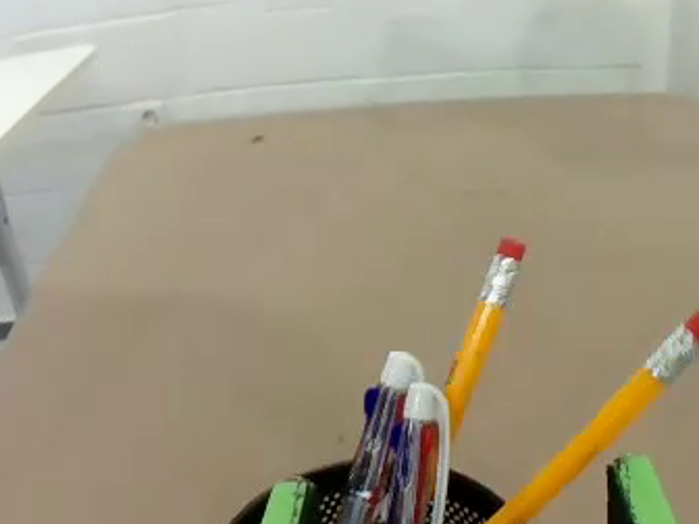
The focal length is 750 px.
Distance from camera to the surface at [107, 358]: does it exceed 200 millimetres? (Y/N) Y.
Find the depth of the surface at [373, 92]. 167.9 centimetres.
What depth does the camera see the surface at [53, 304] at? 46.7 centimetres.
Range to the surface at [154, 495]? 32.1 centimetres.
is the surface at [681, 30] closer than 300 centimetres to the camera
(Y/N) Y.
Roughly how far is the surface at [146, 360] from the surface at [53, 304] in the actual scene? 10.3 centimetres.
